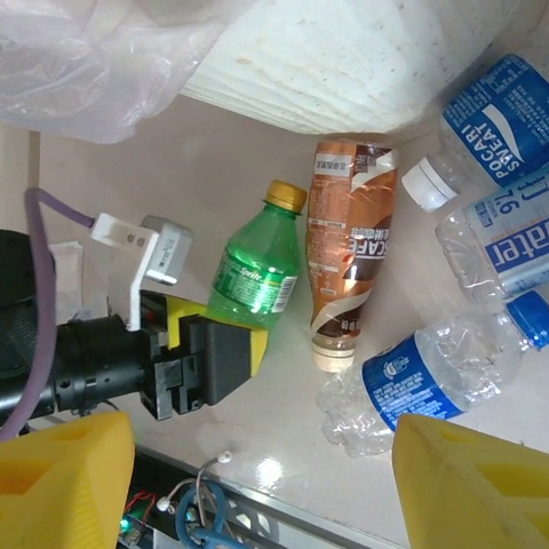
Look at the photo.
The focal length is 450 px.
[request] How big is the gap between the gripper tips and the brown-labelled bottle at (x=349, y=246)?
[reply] 219 mm.
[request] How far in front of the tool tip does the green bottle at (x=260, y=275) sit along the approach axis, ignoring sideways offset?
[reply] 227 mm.
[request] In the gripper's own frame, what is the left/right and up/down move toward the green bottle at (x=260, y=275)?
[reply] 2 mm left / 77 mm down.
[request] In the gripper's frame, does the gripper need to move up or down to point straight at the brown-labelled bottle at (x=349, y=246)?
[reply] Down.
